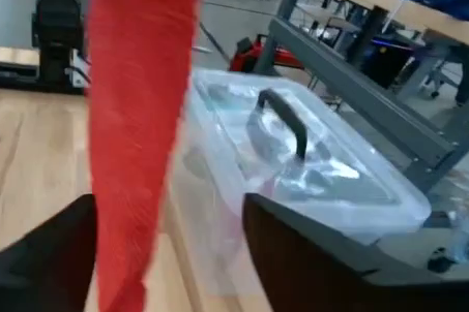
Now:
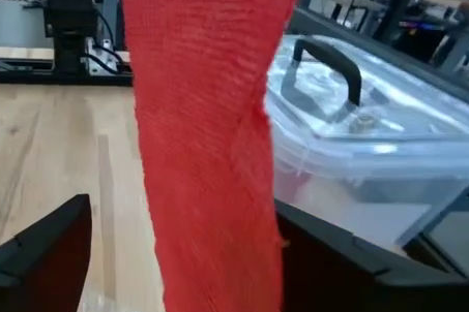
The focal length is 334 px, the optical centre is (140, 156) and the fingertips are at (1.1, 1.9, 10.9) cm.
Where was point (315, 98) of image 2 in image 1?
[271, 144]
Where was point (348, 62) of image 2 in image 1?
[296, 122]
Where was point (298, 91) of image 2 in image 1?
[260, 131]
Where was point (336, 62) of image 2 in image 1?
[289, 120]
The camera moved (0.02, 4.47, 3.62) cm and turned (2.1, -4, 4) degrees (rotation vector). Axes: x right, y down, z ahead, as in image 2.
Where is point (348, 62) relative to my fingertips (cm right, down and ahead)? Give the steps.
Same point in image 1: (296, 122)
Lens distortion: small
Without the rotation = (296, 122) rotated by (-2.1, 4, -4) degrees = (322, 121)
Shift in y = 121 − 62 = 59 px
Pixels from centre = 121 − 156 = -35 px
Depth = (focal length × move down − pixels from centre × move ahead) ÷ shift = (334 × 4.47 − (-35) × 3.62) ÷ 59 = (1492.98 − (-126.7)) ÷ 59 = 1619.68 ÷ 59 = 27.5 cm
Right of the camera ≈ 17.4 cm
Down from the camera ≈ -7.8 cm
Offset = (right, down, depth) − fingertips = (17.4, -7.8, 27.5) − (1.1, 1.9, 10.9) = (16.3, -9.7, 16.6) cm
Would the fingertips close on that exact spot? no
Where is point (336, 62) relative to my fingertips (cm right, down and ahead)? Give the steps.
Same point in image 1: (289, 120)
Lens distortion: small
Without the rotation = (289, 120) rotated by (-2.1, 4, -4) degrees = (315, 120)
Shift in y = 120 − 62 = 58 px
Pixels from centre = 120 − 156 = -36 px
Depth = (focal length × move down − pixels from centre × move ahead) ÷ shift = (334 × 4.47 − (-36) × 3.62) ÷ 58 = (1492.98 − (-130.32)) ÷ 58 = 1623.3 ÷ 58 = 28.0 cm
Right of the camera ≈ 16.7 cm
Down from the camera ≈ -8.0 cm
Offset = (right, down, depth) − fingertips = (16.7, -8.0, 28.0) − (1.1, 1.9, 10.9) = (15.6, -9.9, 17.1) cm
Would the fingertips close on that exact spot? no
